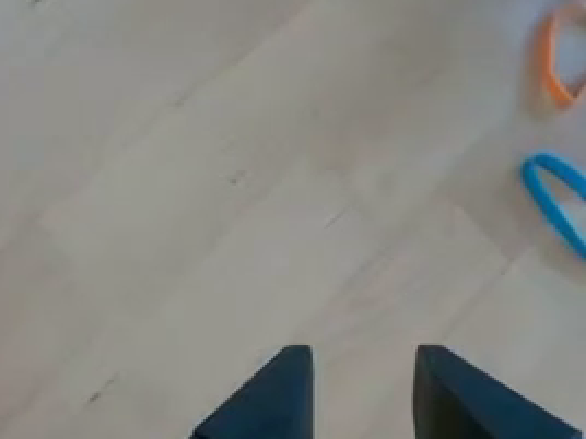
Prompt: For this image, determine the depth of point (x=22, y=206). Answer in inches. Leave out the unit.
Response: 10.0

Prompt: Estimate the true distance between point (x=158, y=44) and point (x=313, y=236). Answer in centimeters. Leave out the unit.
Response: 9.8

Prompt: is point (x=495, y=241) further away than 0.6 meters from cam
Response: no

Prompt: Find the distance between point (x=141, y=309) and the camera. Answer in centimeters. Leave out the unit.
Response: 25.7

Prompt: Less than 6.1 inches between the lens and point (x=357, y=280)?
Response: no

